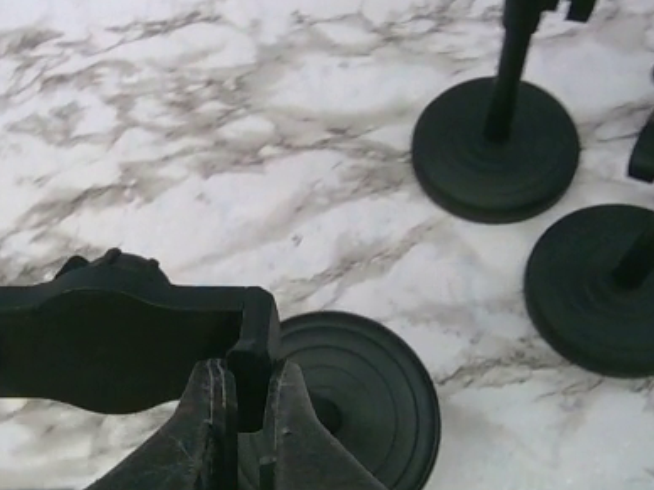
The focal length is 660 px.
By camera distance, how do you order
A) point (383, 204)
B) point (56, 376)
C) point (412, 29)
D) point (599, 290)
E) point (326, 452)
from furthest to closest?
point (412, 29) > point (383, 204) > point (599, 290) > point (56, 376) > point (326, 452)

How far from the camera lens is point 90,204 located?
496 mm

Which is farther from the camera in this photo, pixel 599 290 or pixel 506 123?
pixel 506 123

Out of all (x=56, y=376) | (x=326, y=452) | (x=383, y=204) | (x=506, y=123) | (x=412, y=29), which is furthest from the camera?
(x=412, y=29)

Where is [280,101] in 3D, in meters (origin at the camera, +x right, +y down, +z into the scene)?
(-0.036, -0.110, 0.517)

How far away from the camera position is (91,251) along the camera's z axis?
0.478 metres

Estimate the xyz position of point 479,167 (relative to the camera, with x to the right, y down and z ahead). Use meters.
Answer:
(0.101, -0.051, 0.453)

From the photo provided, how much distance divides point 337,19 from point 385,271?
225 millimetres

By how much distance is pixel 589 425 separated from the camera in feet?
1.285

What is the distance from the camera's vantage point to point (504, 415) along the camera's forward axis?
0.399 meters

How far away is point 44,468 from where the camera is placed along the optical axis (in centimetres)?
41.1

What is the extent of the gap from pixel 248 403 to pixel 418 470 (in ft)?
0.793

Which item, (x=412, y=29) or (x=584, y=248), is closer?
(x=584, y=248)

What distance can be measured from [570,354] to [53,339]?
13.31 inches

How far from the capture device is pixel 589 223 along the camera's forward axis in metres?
0.431

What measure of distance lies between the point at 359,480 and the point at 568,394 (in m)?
0.354

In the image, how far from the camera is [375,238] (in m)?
0.459

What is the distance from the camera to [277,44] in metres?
0.543

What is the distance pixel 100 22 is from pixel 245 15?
0.427 feet

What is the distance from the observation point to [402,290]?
441 mm

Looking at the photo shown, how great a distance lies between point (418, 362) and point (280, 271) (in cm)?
13.8

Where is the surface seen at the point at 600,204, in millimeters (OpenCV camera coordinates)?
(180, -26, 452)

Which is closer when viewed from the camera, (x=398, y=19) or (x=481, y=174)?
(x=481, y=174)
